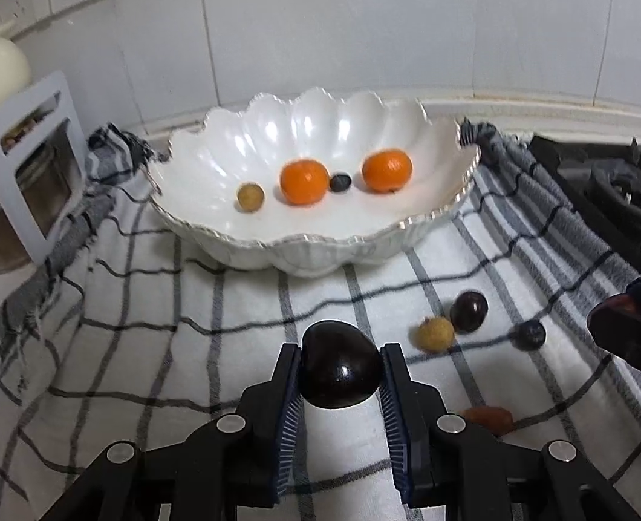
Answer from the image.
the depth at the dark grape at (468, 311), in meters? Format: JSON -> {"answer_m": 0.225}
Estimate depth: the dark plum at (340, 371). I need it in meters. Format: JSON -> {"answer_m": 0.110}
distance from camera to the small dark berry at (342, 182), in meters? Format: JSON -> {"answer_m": 0.346}
